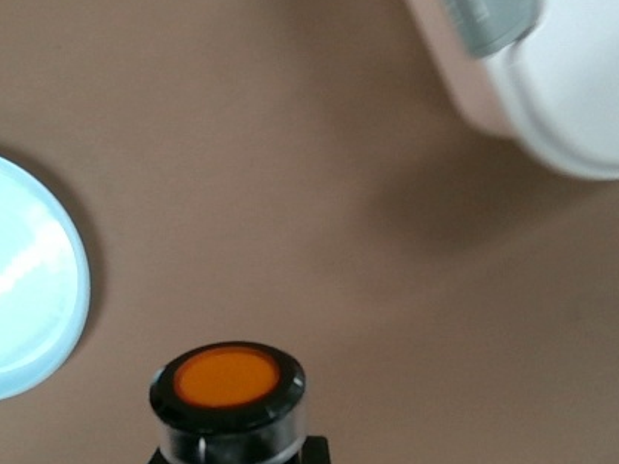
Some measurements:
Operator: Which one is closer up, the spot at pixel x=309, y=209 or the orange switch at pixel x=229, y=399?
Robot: The orange switch at pixel x=229, y=399.
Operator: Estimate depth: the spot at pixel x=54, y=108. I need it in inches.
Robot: 15.5 inches.
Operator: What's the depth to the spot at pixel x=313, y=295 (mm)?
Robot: 427 millimeters.
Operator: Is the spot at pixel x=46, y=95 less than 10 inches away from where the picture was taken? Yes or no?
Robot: No.
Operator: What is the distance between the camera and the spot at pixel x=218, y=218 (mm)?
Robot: 414 millimeters.
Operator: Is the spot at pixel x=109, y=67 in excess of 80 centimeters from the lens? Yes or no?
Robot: No.
